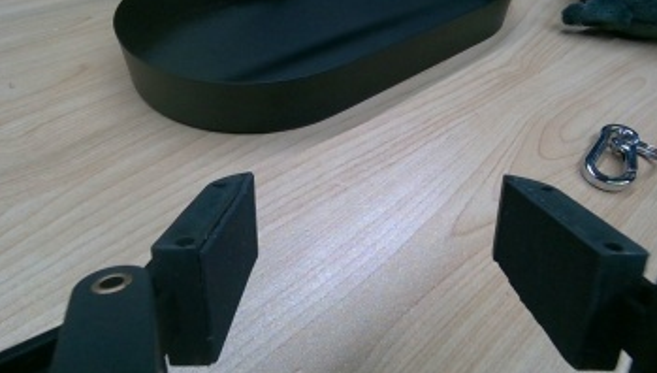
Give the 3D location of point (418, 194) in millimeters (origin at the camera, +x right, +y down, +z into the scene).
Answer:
(41, 4, 187)

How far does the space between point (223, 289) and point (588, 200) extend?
18.0cm

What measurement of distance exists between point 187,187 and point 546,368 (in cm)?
15.8

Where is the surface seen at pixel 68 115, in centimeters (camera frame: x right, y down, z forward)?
(-13.6, -3.7, 21.5)

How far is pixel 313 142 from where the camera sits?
0.208 m

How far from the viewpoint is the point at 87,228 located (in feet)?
0.552

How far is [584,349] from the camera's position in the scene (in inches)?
2.76

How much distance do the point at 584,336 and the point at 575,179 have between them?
0.496 feet

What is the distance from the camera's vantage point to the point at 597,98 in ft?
0.800

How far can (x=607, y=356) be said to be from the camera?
2.75 inches

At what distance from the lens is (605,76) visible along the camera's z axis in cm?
26.2

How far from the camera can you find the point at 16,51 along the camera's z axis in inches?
9.98

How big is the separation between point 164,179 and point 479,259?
0.141 m

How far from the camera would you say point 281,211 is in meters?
0.178

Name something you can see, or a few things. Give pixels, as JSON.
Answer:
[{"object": "keyring", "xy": [618, 153]}]

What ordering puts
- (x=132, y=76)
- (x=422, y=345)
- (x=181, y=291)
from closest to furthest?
(x=181, y=291)
(x=422, y=345)
(x=132, y=76)

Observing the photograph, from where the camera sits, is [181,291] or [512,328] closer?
[181,291]

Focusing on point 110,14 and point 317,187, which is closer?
point 317,187
